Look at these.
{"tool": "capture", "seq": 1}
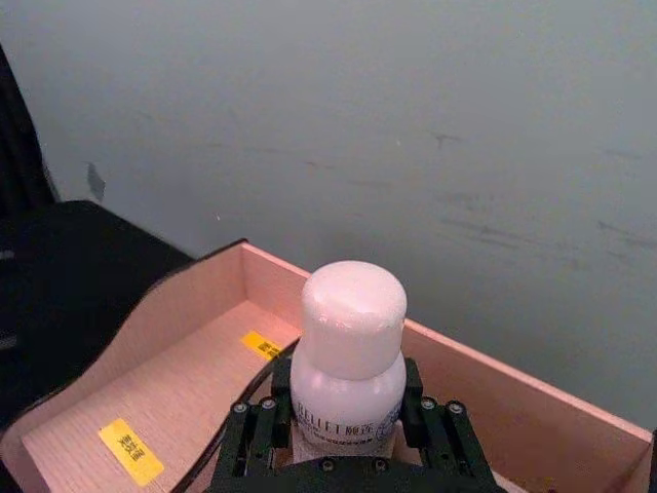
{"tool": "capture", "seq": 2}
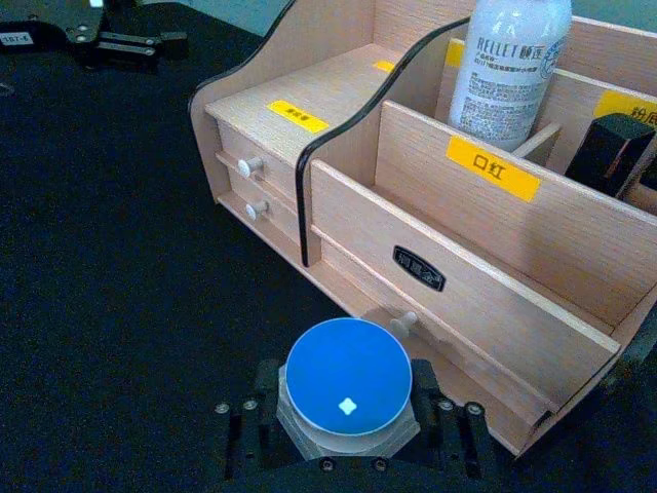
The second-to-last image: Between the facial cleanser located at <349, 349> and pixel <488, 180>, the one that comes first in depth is the facial cleanser located at <349, 349>.
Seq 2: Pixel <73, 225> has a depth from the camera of 31.9 cm.
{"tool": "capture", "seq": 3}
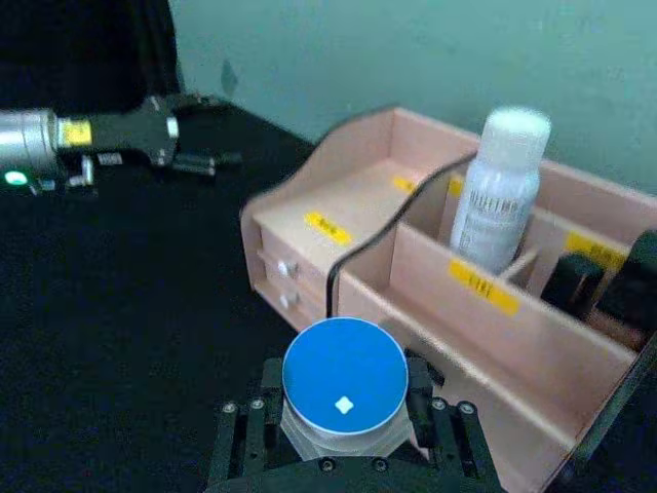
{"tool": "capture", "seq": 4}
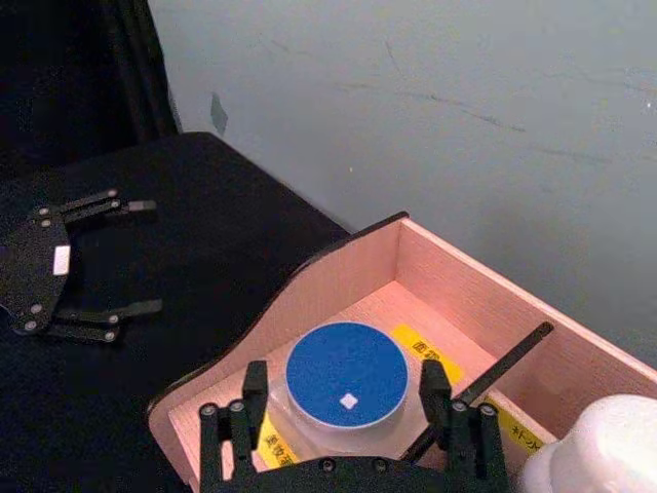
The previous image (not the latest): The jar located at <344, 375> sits 15.0 cm from the camera.
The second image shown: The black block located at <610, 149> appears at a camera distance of 17.9 cm.
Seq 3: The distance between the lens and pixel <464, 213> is 26.3 cm.
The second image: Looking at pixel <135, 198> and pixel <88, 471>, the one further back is pixel <135, 198>.
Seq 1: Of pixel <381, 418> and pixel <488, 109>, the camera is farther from pixel <488, 109>.
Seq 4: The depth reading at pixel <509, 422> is 17.4 cm.
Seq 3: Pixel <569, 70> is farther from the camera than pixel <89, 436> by 7.5 cm.
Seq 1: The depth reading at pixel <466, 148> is 27.3 cm.
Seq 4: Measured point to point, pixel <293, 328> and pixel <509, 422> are 12.9 cm apart.
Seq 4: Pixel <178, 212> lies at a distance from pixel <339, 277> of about 34.6 cm.
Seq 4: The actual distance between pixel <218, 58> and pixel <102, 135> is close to 34.2 cm.
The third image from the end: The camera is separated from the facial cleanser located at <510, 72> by 18.6 cm.
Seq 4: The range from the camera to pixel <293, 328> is 25.1 cm.
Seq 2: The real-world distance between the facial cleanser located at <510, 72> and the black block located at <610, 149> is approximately 5.7 cm.
